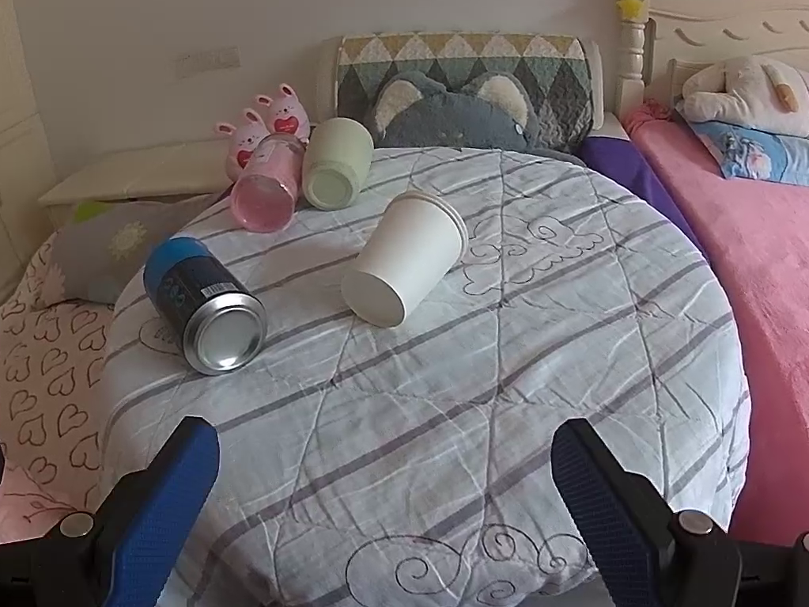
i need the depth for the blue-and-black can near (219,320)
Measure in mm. 308
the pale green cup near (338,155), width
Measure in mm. 71
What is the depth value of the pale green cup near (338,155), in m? 0.498
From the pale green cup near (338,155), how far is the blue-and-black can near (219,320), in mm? 258
